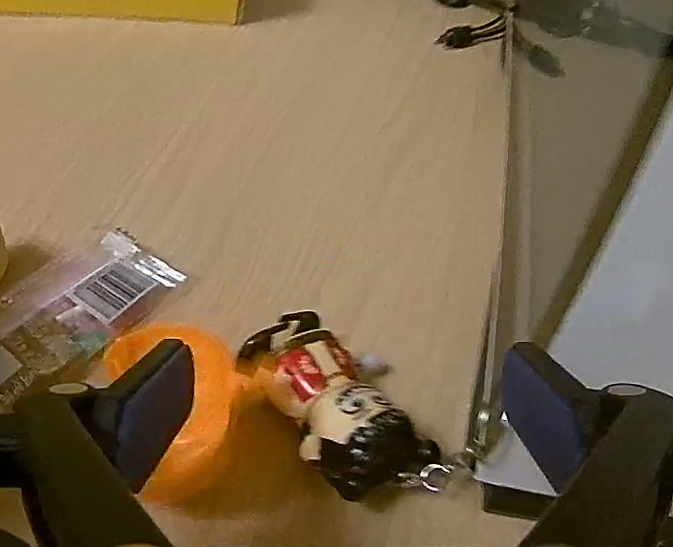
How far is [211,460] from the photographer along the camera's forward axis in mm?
174

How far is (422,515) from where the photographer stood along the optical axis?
18.0 cm

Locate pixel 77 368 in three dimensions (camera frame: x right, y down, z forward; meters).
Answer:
(-0.075, 0.028, 0.198)

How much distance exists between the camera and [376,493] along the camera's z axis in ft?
0.60

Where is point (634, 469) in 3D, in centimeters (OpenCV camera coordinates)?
(3.4, 2.3, 7.6)

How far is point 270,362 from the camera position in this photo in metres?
0.19

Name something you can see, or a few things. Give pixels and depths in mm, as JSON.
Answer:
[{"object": "orange pumpkin shell", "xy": [198, 449], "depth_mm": 172}, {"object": "small figure keychain", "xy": [336, 396], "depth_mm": 184}]

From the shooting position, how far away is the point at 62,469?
7.7 cm

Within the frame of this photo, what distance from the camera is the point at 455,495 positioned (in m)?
0.18

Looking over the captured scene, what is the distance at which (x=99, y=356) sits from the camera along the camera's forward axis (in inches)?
7.98

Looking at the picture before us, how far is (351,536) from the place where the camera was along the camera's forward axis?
0.571 feet
